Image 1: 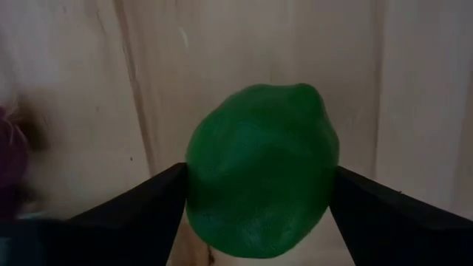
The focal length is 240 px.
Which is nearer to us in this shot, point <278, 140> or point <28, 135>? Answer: Point <278, 140> is nearer.
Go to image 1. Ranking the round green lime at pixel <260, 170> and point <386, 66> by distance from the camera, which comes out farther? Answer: Point <386, 66> is farther.
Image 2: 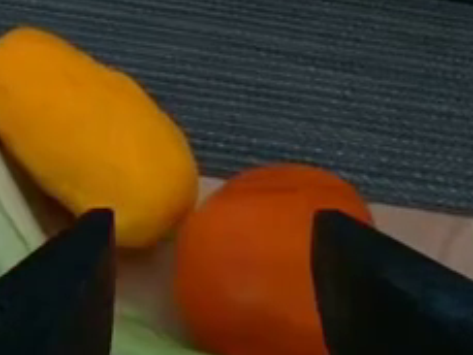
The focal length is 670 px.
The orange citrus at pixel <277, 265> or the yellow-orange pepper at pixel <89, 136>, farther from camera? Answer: The farther one is the yellow-orange pepper.
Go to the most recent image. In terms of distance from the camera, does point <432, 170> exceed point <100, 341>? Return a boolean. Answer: True
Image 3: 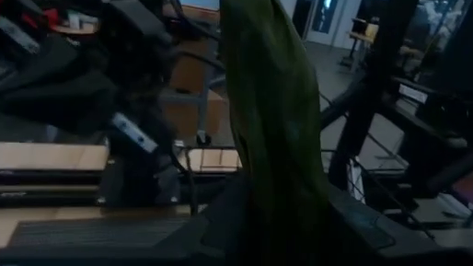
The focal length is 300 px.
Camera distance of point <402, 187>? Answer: Maybe 25.3 in.
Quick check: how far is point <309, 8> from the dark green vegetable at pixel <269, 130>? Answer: Best guess: 236.6 in.
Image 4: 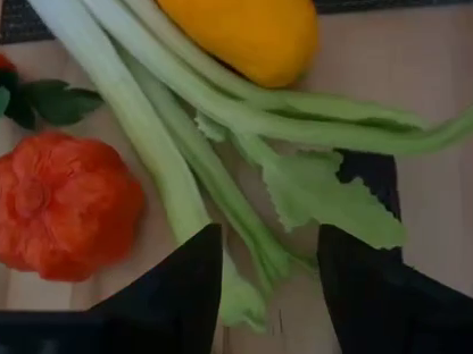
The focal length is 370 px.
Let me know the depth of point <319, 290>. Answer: About 7.8 in.
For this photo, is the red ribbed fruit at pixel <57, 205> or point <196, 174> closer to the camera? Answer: That's the red ribbed fruit at pixel <57, 205>.
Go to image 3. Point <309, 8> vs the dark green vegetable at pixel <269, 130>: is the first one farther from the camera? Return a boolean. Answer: True
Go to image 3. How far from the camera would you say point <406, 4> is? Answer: Roughly 16.2 in from the viewpoint.
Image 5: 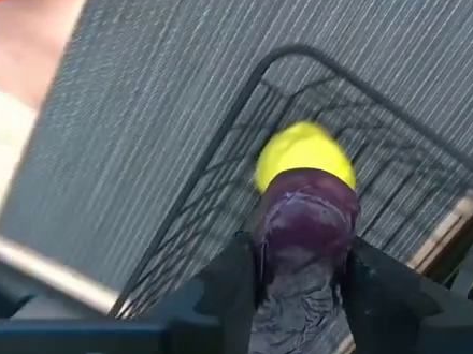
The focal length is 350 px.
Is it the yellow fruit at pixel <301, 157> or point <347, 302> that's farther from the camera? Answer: The yellow fruit at pixel <301, 157>, by depth.
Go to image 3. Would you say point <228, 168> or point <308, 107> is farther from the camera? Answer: Point <228, 168> is farther.
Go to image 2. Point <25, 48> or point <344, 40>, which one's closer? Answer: It looks like point <25, 48> is nearer.
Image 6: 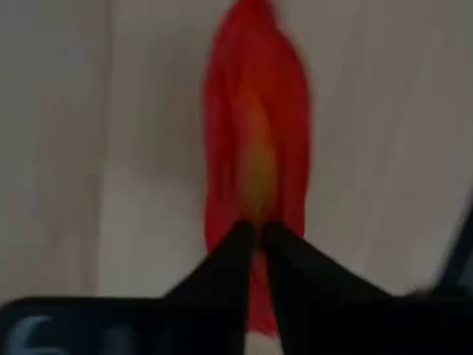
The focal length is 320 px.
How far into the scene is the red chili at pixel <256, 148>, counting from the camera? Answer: 4.4 in from the camera.
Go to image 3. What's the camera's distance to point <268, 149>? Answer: That's 3.2 in.
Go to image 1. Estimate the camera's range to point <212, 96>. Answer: 5.3 in or so.
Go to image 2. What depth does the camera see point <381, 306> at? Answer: Its depth is about 3.4 in.
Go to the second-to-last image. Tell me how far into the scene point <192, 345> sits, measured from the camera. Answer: I'd say 1.8 in.
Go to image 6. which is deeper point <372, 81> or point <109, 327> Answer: Point <372, 81> is deeper.
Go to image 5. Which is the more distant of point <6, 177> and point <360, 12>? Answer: Point <6, 177>.
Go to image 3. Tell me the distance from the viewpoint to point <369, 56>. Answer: Point <369, 56> sits about 18.3 in away.
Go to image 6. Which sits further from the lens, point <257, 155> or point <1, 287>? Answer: The more distant is point <1, 287>.
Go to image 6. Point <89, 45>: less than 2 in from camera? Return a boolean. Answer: False
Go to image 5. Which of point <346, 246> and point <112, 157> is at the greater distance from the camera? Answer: Point <112, 157>, it's more distant.
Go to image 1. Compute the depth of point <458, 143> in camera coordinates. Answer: The depth is 5.5 in.
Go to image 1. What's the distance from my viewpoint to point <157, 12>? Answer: The camera is 4.9 in from point <157, 12>.
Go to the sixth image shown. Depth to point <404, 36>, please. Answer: Depth: 5.7 in.
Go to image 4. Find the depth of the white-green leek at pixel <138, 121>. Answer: The camera is 8.0 in from the white-green leek at pixel <138, 121>.
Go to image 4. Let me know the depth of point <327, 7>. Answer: Its depth is about 8.8 in.
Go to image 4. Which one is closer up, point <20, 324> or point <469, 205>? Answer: point <20, 324>
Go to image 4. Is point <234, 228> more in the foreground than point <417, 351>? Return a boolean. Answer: False
